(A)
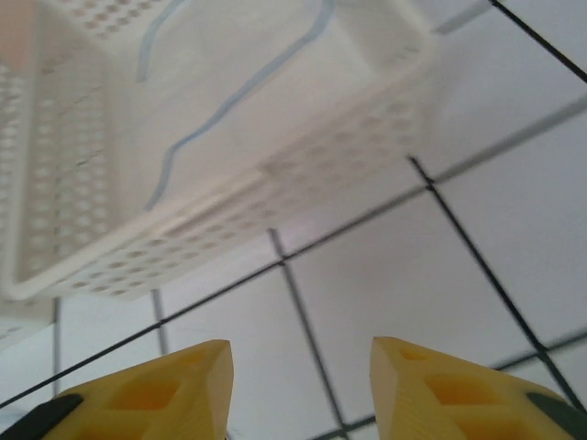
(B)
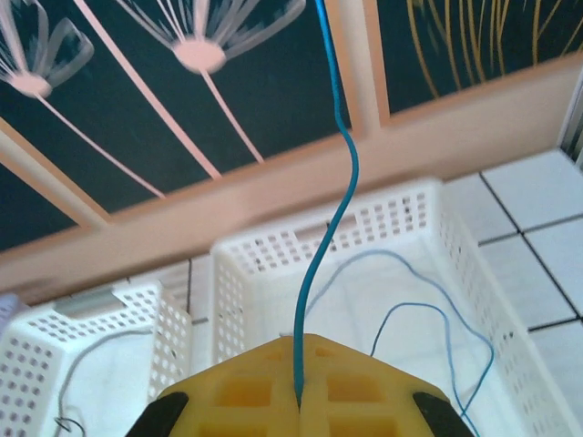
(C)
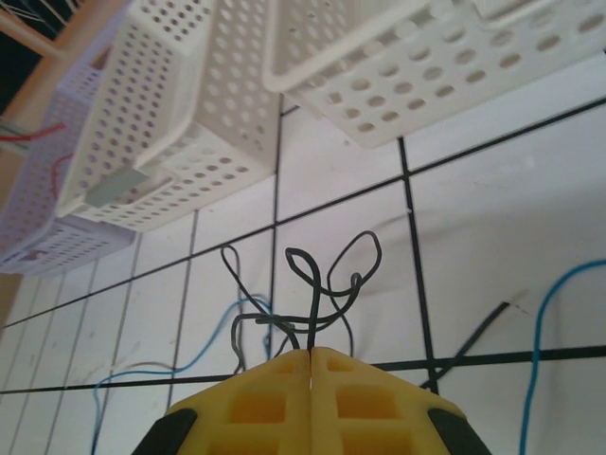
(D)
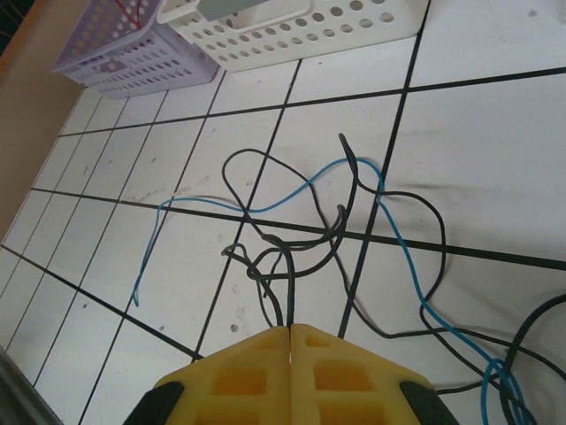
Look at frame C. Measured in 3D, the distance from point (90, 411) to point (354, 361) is 35.8 centimetres.
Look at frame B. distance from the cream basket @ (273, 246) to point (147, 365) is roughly 20.7 centimetres
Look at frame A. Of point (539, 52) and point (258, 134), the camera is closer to point (539, 52).
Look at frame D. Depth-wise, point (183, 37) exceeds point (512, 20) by 11.1 centimetres.
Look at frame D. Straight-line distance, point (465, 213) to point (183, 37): 27.5 centimetres.
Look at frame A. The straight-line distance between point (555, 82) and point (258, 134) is 19.0 centimetres.
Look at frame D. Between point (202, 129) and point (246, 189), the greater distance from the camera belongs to point (202, 129).
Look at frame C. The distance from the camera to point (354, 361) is 8.1 centimetres.
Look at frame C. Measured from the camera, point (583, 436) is 12.6 centimetres away.
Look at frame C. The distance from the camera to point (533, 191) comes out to 16.3 centimetres.
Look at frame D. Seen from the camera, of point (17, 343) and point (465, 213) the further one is point (17, 343).
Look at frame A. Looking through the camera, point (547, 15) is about 22.1 centimetres away.
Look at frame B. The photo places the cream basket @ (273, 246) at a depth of 40.4 centimetres.
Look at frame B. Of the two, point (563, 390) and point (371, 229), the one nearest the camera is point (563, 390).
